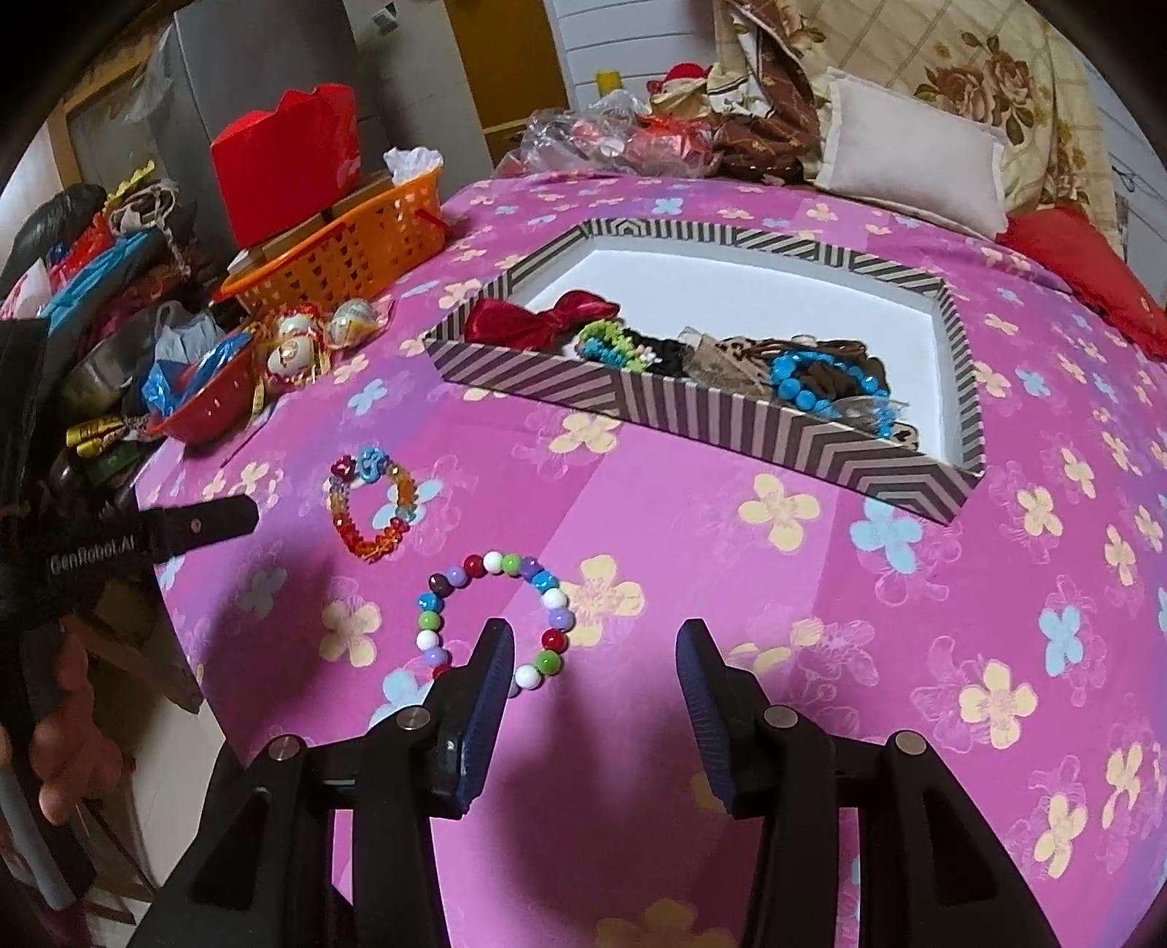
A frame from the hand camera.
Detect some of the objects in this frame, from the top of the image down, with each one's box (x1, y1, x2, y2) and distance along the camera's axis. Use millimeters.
- clear plastic bag: [495, 89, 718, 178], 690 mm
- clear plastic bag: [383, 147, 444, 186], 406 mm
- orange plastic basket: [216, 171, 446, 319], 414 mm
- striped cardboard box: [425, 219, 985, 523], 153 mm
- red hair bow: [464, 290, 620, 351], 271 mm
- colorful beaded bracelet: [575, 319, 658, 372], 259 mm
- blue beaded bracelet: [770, 349, 888, 420], 184 mm
- clear plastic bag: [829, 395, 908, 439], 176 mm
- colorful beaded bracelet: [327, 446, 416, 563], 248 mm
- colorful beaded bracelet: [416, 551, 575, 697], 160 mm

